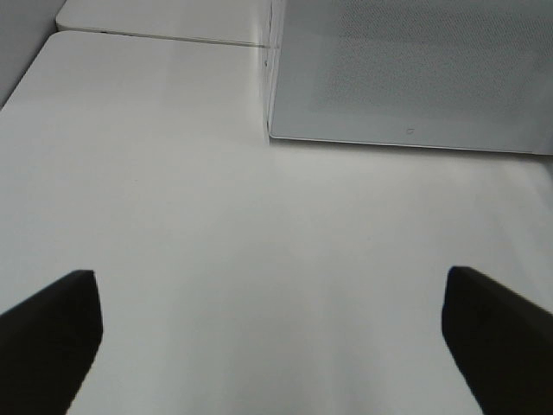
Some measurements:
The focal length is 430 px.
How far off is the spot at 376,86 from whoever took this picture? Round it. -> Roughly 0.45 m
whats closer to the camera the spot at 334,303 or the spot at 472,148 -> The spot at 334,303
the depth at the spot at 366,54? Round it. -> Roughly 0.42 m
Does the camera see the spot at 236,293 at a greater distance than the spot at 518,191? True or false? -> False
I'd like the distance from the camera to the spot at 89,112. Round it. -> Roughly 0.54 m
